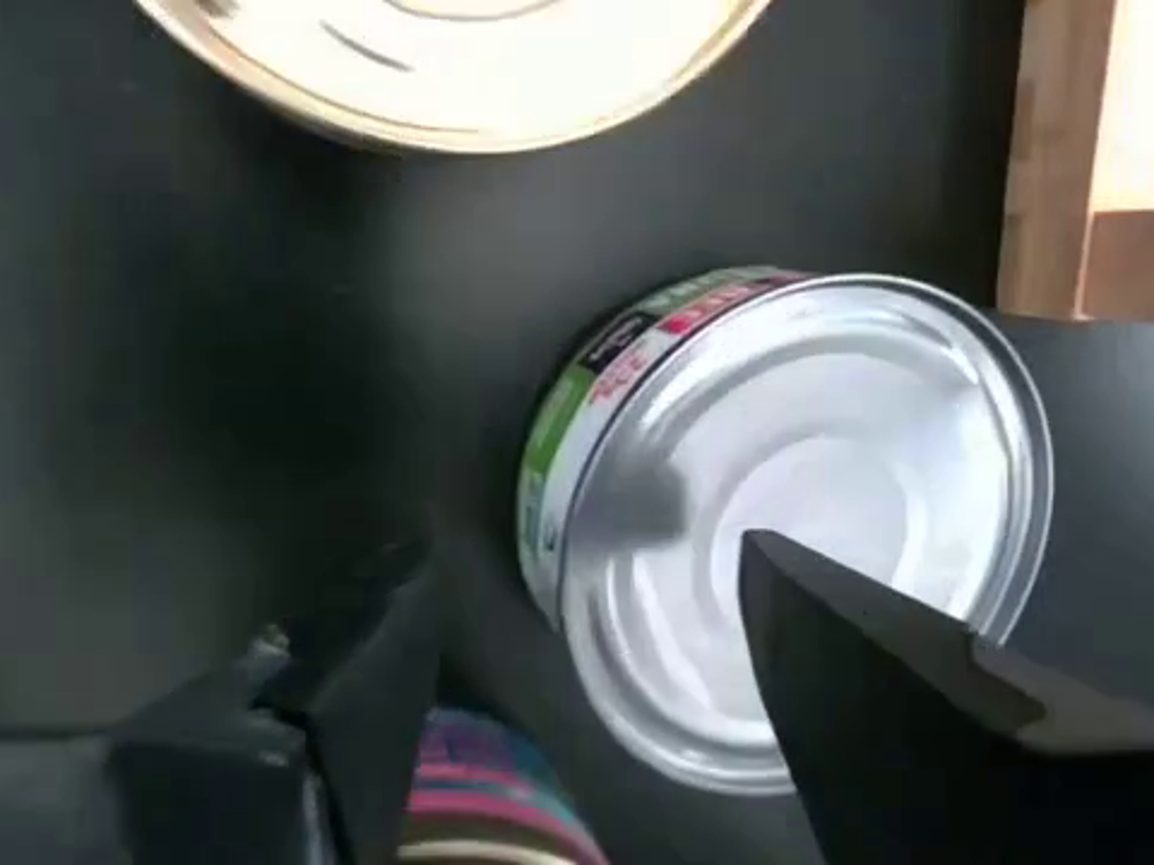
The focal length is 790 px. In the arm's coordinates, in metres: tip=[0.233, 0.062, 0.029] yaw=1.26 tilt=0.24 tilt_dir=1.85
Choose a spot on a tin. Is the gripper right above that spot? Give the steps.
Tin: pixel (792, 404)
Spot straight below the gripper: (582, 556)
Offset right in the image ≈ 0.030 m
Offset up in the image ≈ 0.021 m
Image right, in the arm's axes = (cos(yaw), sin(yaw)) = (cos(1.26), sin(1.26)) = (0.306, 0.952)
Image up, in the arm's axes = (-sin(yaw), cos(yaw)) = (-0.952, 0.306)
Move = offset right × image right + offset up × image up = 0.030 × (0.306, 0.952) + 0.021 × (-0.952, 0.306) = (-0.011, 0.035) m
New position = tip + move = (0.233, 0.062) + (-0.011, 0.035) = (0.222, 0.097) m
Distance to move = √((-0.011)² + 0.035²) = 0.037 m
Lined up (within 0.02 m)? 0.037 ≥ 0.02, so no
